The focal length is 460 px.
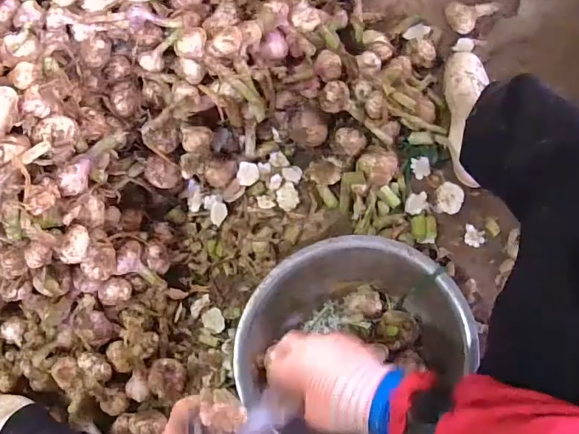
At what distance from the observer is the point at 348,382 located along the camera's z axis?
0.379m

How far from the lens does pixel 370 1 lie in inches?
31.77

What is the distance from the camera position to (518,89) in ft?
1.505

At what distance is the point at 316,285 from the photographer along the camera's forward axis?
68.8 centimetres

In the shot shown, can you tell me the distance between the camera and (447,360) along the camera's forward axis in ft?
2.002

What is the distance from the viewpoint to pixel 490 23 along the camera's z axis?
0.800m

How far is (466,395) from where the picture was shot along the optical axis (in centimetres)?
33.3
